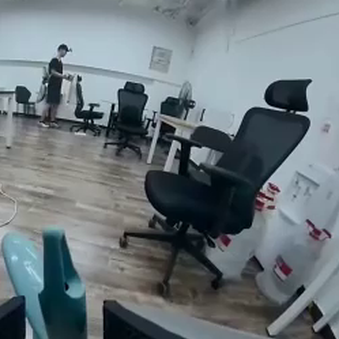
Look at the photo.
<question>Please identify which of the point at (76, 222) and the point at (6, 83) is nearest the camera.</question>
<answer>The point at (76, 222)</answer>
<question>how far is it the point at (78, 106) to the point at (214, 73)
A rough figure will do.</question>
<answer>2.6 m</answer>
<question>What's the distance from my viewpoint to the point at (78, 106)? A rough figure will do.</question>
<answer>4.0 m</answer>
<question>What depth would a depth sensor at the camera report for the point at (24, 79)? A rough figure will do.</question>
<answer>4.1 m</answer>
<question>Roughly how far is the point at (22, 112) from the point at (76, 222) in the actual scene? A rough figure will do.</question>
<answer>4.7 m</answer>
